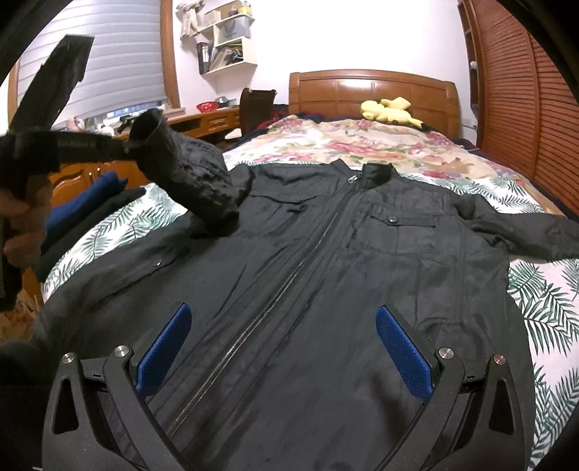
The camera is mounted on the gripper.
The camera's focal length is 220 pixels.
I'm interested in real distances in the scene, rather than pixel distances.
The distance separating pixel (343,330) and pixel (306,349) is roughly 0.036 metres.
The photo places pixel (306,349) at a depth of 0.152 metres.
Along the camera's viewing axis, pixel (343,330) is 0.166 metres out.
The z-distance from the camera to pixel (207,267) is 0.247 metres.
